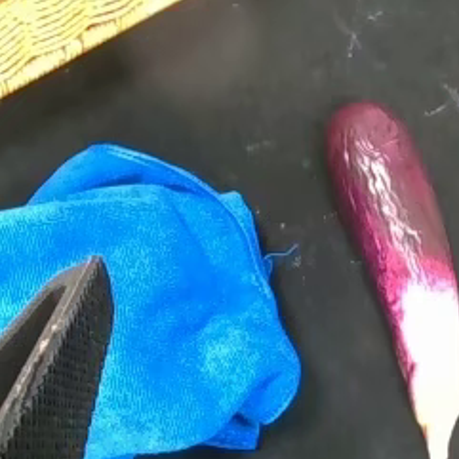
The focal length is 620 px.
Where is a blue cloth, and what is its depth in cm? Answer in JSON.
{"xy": [200, 376], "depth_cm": 23.1}
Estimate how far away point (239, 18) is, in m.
0.32
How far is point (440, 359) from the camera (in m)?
0.27
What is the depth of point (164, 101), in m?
0.30
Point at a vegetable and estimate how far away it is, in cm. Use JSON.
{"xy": [383, 189], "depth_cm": 27.6}
